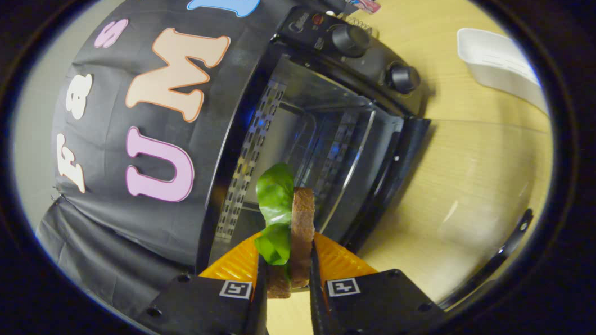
1. How far do you reckon the surface at (370, 253) is from the surface at (318, 262), in millimetres? Answer in JSON.
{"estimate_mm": 158}
2. Say the depth of the surface at (318, 262). [millimetres] Answer in JSON.
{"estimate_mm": 89}
3. From where the camera stands, is the surface at (323, 262) or the surface at (150, 120) closer? Answer in JSON.
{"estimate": "surface at (323, 262)"}
4. which is deeper the surface at (412, 247) or the surface at (396, 232)
Answer in JSON.
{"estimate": "surface at (396, 232)"}
5. Which lies at the greater depth: the surface at (169, 102) or the surface at (370, 253)? Answer in JSON.
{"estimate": "surface at (169, 102)"}
6. Any idea how far the surface at (323, 262) is from the surface at (150, 120), in millimetres? Answer in JSON.
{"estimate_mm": 699}
